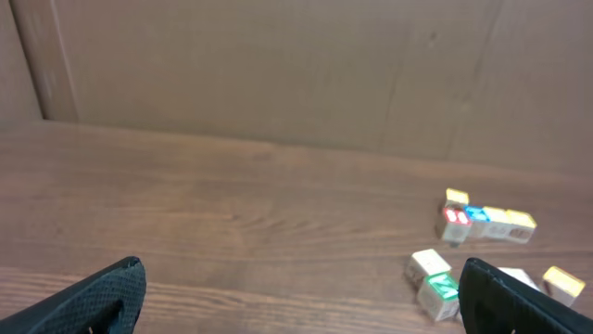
From the camera's view, if a tape measure were pulled out from the gripper to reach the yellow block located at 557,276, which way would it extend, left or right?
Answer:
Right.
If this photo were printed and then turned round through a full circle, which side would the cube located at 454,224 be on, left or right?
Answer:
Right.
Zoomed in at the bottom of this image and scrolling up, which of the yellow block located at 557,276 or the cube located at 454,224 comes into view first?
Answer:
The yellow block.
Which vertical edge of the frame is not the closest one to the yellow block located at 557,276, left or right?
Answer:
Left.
